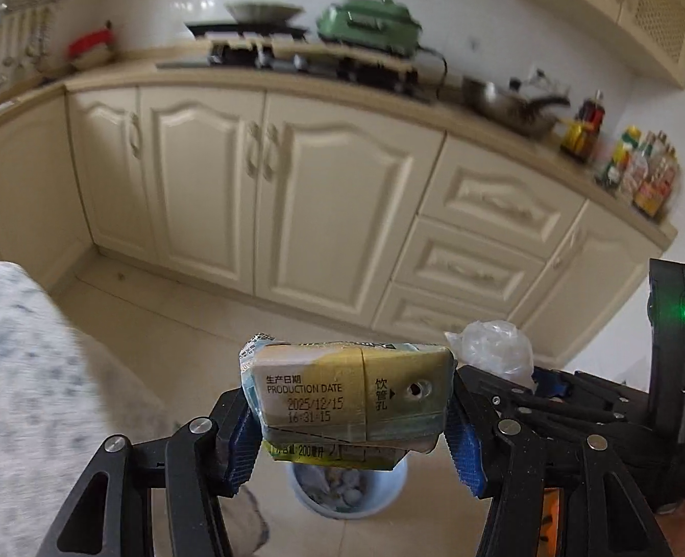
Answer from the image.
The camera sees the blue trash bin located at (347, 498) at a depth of 71.1 cm.
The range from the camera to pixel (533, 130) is 77.4 cm.
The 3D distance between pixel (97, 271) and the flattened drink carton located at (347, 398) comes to 145.2 cm.
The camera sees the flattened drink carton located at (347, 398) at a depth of 8.5 cm.
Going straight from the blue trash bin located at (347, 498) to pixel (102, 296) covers 111.3 cm.
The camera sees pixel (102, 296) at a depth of 102.6 cm.
